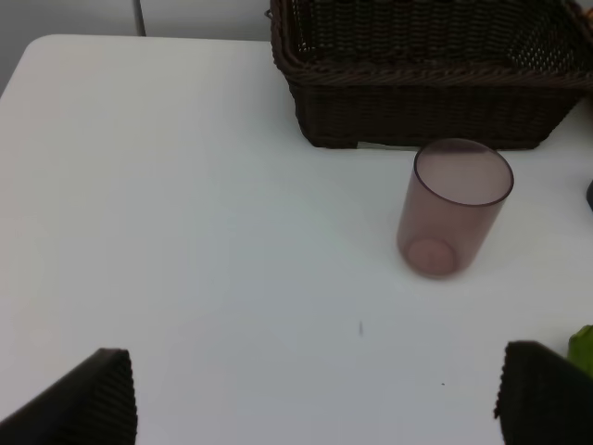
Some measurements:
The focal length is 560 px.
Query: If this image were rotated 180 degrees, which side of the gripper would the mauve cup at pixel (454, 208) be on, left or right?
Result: Left
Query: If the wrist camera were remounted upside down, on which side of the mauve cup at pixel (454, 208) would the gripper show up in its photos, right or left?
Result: Right
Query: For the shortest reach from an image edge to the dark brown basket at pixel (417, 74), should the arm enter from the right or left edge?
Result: Right
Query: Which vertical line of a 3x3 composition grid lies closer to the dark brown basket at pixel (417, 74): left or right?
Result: Right
